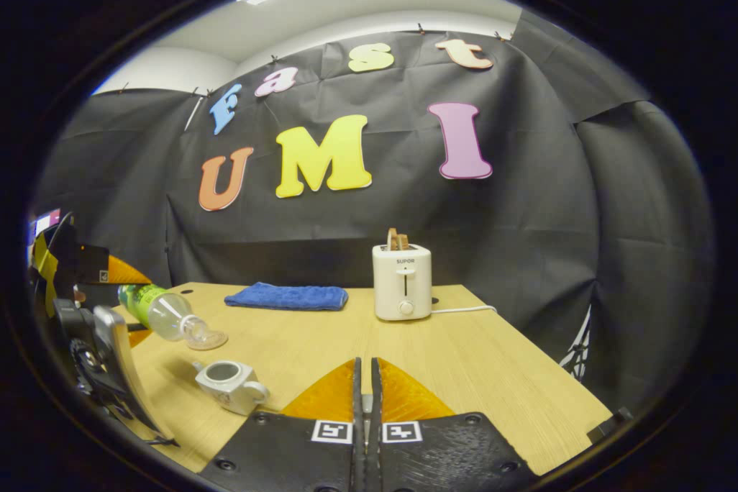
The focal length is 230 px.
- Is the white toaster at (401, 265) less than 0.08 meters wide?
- No
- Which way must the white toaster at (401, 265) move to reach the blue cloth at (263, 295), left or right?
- Left
